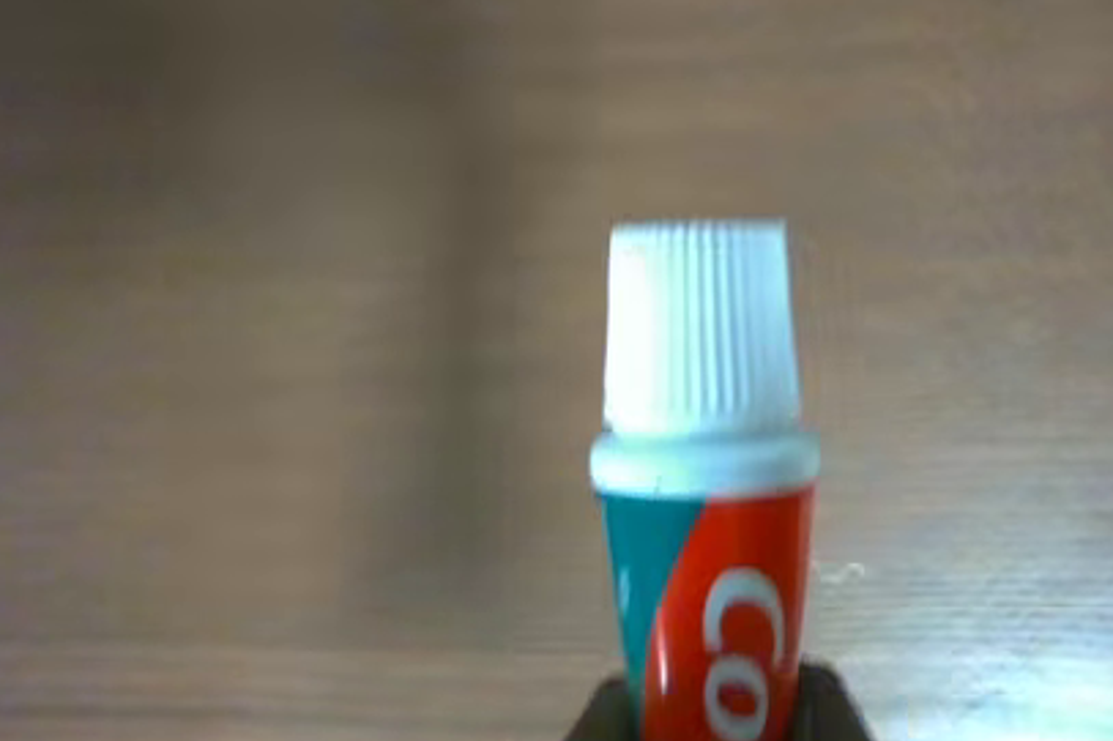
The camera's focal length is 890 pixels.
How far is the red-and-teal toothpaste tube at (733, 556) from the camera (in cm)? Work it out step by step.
Actual size ≈ 1.7 cm
Endpoints: (611, 556), (808, 556)
Apparent size = 808 − 611 = 197 px
Distance from the camera = focal length × actual size ÷ apparent size = 890 × 1.7 ÷ 197 = 7.7 cm
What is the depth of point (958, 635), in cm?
18.3
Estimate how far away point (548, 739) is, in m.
0.19
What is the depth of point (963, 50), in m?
0.16
